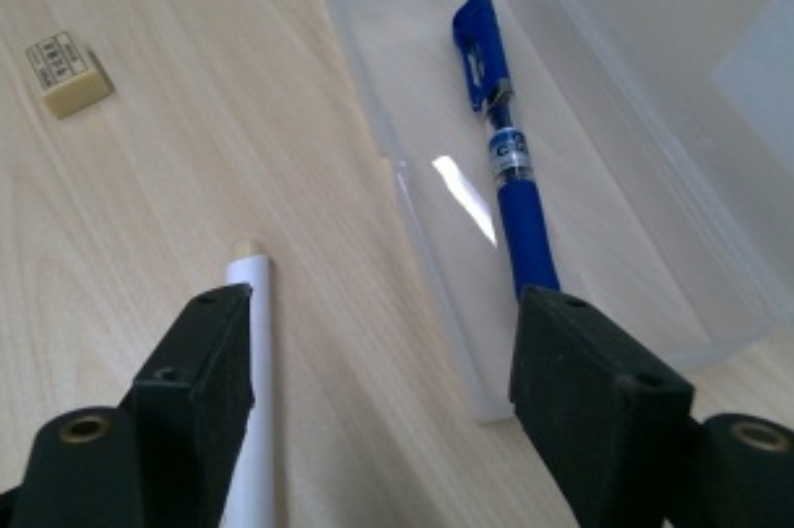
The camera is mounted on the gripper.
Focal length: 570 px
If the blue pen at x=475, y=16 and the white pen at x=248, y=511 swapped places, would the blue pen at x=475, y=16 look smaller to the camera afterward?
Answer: no
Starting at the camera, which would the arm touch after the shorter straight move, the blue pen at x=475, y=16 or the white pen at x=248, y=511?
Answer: the white pen
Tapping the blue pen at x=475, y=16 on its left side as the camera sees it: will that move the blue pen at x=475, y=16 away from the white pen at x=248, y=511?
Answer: yes
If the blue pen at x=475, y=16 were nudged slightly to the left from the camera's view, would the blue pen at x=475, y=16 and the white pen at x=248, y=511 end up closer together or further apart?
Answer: closer together
